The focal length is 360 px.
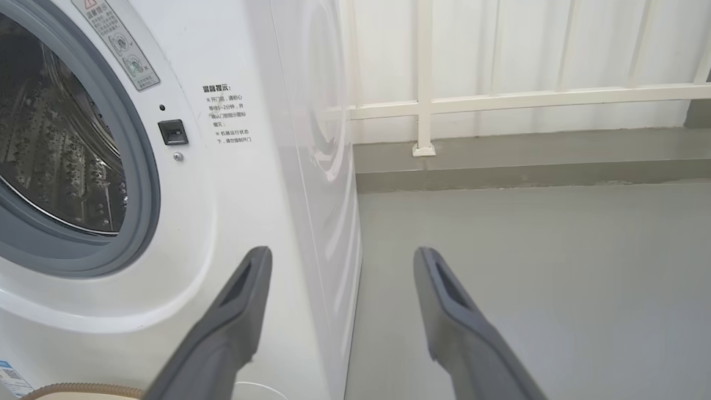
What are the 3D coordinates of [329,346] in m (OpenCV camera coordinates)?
(-0.033, 0.185, 0.456)

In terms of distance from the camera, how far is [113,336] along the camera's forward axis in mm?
431

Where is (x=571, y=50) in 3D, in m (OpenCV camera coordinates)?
(0.596, -0.415, 1.018)

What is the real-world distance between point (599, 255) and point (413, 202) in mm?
451

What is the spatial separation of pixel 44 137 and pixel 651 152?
144.1 cm

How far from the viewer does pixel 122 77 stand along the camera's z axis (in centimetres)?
28.2

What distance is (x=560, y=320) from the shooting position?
64.6 centimetres

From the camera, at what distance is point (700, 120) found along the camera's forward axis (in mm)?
1151

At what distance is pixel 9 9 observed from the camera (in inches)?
10.05

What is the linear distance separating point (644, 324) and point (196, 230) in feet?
2.36

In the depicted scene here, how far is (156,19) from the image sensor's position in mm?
240

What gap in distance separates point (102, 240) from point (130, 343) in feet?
0.45

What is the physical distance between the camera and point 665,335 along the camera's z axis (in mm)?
597

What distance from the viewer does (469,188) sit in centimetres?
107.2

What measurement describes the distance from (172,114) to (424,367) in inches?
20.73

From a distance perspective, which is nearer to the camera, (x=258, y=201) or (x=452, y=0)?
(x=258, y=201)

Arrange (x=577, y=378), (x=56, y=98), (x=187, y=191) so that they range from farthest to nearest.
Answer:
1. (x=56, y=98)
2. (x=577, y=378)
3. (x=187, y=191)

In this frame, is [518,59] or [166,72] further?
[518,59]

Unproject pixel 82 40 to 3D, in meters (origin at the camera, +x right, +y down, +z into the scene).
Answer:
(-0.220, -0.129, 0.270)

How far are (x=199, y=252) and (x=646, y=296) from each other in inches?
30.07

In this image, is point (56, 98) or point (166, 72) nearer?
point (166, 72)

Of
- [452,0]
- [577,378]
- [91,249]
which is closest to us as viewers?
[91,249]

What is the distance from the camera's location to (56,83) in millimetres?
621
